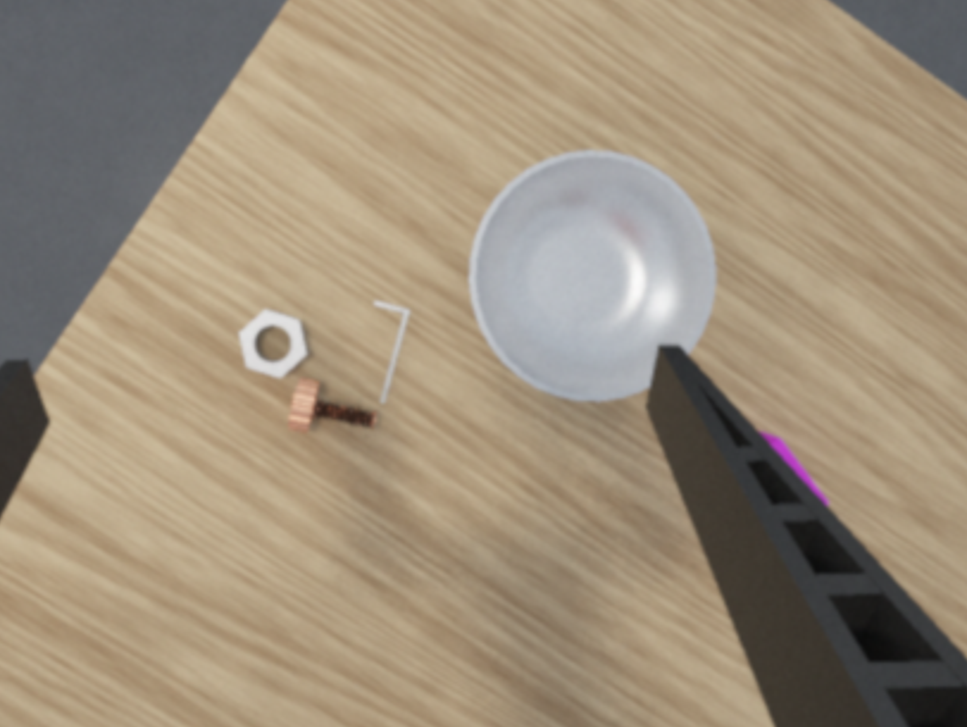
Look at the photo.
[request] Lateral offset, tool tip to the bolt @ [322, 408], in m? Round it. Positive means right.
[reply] -0.03
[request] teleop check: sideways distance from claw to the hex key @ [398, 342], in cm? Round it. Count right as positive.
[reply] 1
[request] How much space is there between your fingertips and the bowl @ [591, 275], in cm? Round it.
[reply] 31
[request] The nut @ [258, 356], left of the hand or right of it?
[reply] left
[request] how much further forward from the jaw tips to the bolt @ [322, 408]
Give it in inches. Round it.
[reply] 8
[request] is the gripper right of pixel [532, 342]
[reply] No.
